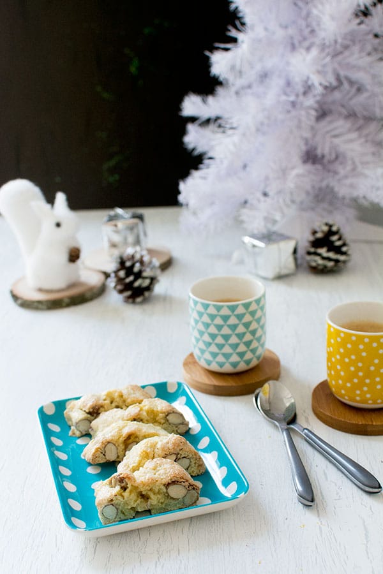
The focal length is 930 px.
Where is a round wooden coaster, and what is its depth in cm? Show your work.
Pixel: (230, 381)
Endpoints: (184, 379), (279, 373)
Apparent size = √((279 - 184)² + (379 - 373)²) = 95 px
Real size ≈ 8.6 cm
Depth = focal length · real size / apparent size = 930 · 8.6 / 95 = 84.2 cm
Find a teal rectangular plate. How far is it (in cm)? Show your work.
Pixel: (85, 474)
Endpoints: (51, 469), (235, 463)
Apparent size = √((235 - 51)² + (469 - 463)²) = 184 px
Real size ≈ 14.2 cm
Depth = focal length · real size / apparent size = 930 · 14.2 / 184 = 71.8 cm
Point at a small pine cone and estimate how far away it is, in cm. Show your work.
Pixel: (135, 275)
Endpoints: (126, 302), (143, 249)
Apparent size = √((143 - 126)² + (302 - 249)²) = 56 px
Real size ≈ 6.4 cm
Depth = focal length · real size / apparent size = 930 · 6.4 / 56 = 106.3 cm
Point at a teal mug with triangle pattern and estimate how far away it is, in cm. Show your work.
Pixel: (227, 323)
Endpoints: (226, 277), (230, 372)
Apparent size = √((230 - 226)² + (372 - 277)²) = 95 px
Real size ≈ 8.6 cm
Depth = focal length · real size / apparent size = 930 · 8.6 / 95 = 84.2 cm
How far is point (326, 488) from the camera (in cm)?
70.8
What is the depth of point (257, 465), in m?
0.738
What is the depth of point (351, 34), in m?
1.068
